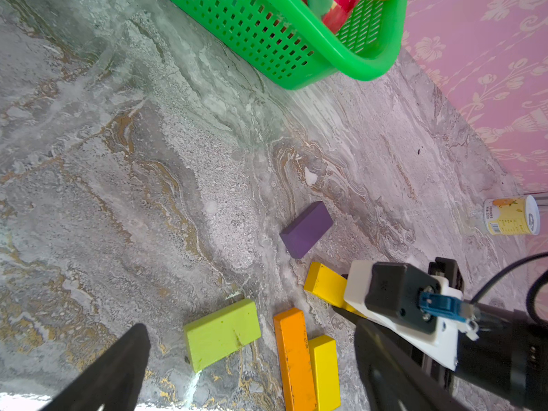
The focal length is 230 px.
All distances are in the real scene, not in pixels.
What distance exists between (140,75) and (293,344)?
0.852 ft

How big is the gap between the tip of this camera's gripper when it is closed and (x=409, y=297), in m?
0.105

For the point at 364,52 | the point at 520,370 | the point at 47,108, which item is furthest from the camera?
the point at 364,52

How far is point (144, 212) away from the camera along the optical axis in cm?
17.2

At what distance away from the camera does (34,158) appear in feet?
0.450

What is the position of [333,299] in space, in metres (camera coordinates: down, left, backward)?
(0.093, -0.062, -0.254)

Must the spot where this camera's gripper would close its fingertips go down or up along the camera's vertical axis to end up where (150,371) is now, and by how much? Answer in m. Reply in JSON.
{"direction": "down", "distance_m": 0.066}

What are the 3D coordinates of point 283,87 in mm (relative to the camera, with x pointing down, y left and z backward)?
(-121, -9, -254)

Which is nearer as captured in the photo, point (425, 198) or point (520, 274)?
point (425, 198)

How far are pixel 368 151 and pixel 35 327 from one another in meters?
0.381

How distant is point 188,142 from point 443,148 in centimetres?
48.8

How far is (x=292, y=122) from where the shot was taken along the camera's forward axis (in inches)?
10.55

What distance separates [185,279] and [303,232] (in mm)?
122

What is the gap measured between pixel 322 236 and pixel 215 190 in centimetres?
12.3

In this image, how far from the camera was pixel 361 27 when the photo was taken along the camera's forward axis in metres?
0.247

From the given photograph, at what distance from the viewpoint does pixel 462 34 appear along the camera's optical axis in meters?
0.402

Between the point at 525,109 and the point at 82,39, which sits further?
the point at 525,109

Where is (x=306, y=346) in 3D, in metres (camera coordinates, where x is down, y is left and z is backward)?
(0.127, -0.030, -0.228)

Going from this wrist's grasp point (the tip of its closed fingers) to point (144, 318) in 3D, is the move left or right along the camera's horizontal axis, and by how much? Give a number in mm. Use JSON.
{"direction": "left", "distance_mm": 88}

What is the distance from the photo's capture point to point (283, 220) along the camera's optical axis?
0.247 metres

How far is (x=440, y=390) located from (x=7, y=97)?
0.253 meters

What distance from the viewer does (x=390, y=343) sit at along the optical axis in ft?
0.274

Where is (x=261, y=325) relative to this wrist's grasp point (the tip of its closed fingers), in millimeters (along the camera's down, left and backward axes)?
(57, 3, -124)

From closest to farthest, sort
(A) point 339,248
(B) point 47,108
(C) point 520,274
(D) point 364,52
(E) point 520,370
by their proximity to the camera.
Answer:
(B) point 47,108 → (E) point 520,370 → (D) point 364,52 → (A) point 339,248 → (C) point 520,274

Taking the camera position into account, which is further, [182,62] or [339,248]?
[339,248]

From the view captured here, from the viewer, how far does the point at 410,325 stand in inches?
5.86

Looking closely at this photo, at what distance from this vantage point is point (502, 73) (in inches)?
17.46
